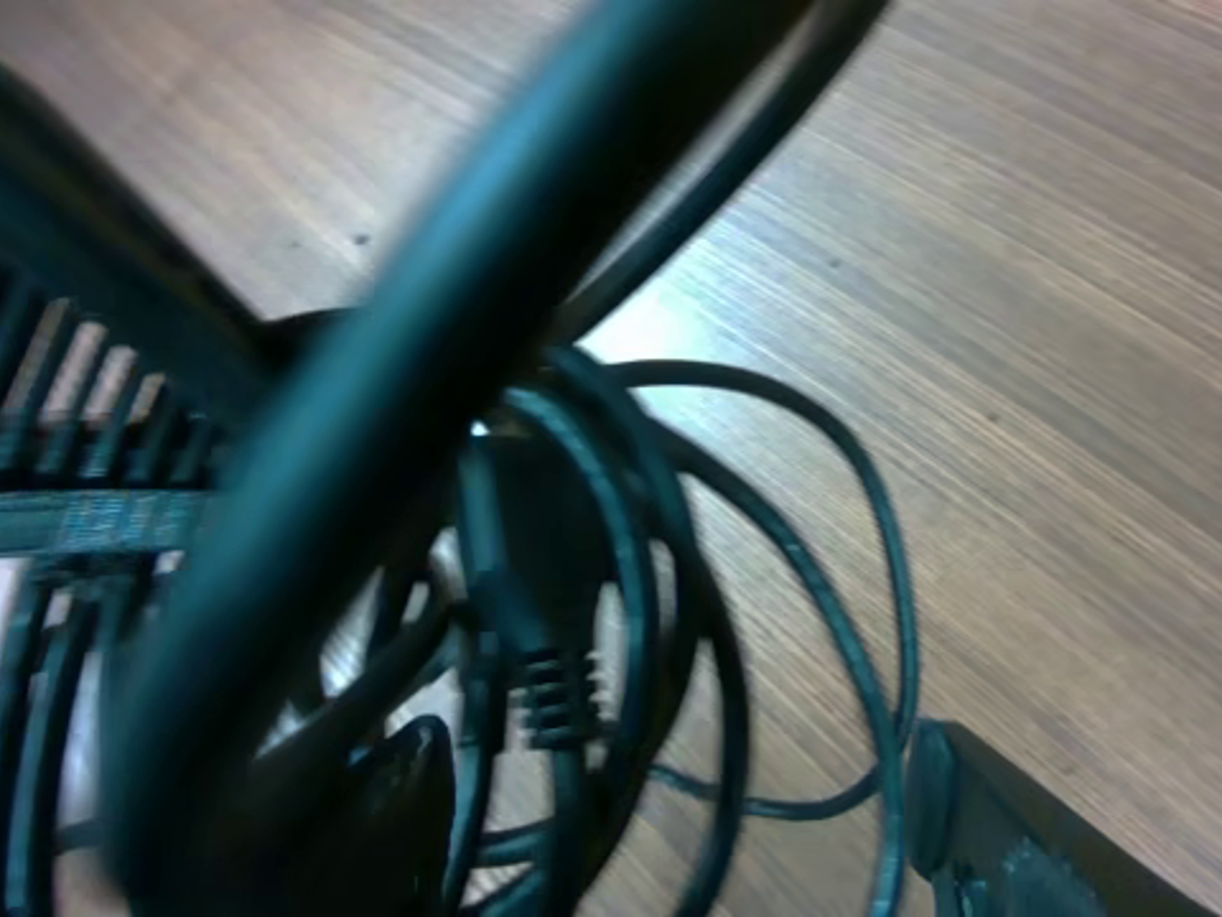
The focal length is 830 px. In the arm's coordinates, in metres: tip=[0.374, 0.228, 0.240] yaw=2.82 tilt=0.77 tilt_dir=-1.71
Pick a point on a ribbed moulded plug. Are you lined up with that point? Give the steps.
Ribbed moulded plug: at (553, 676)
Going straight down, the gripper lands at: (802, 746)
Gap right in the picture ≈ -0.018 m
Gap up in the picture ≈ 0.010 m
Picture right, in the arm's axes = (cos(yaw), sin(yaw)) = (cos(2.82), sin(2.82)) = (-0.949, 0.316)
Picture up, in the arm's axes = (-sin(yaw), cos(yaw)) = (-0.316, -0.949)
Move = gap right × picture right + gap up × picture up = -0.018 × (-0.949, 0.316) + 0.010 × (-0.316, -0.949) = (0.014, -0.015) m
Target = tip + move = (0.374, 0.228) + (0.014, -0.015) = (0.388, 0.213) m
Length of the move = √(0.014² + (-0.015)²) = 0.021 m
Lined up (within 0.02 m)? 0.021 ≥ 0.02, so no
